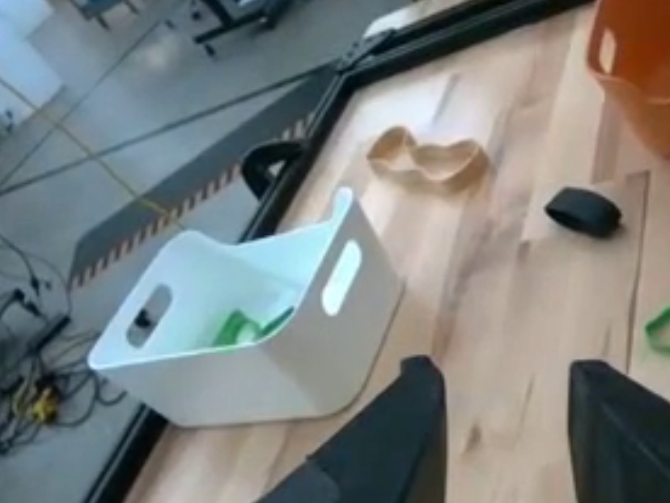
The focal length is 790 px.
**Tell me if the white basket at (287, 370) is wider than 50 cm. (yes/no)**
No

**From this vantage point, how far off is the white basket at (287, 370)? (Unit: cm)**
46.9

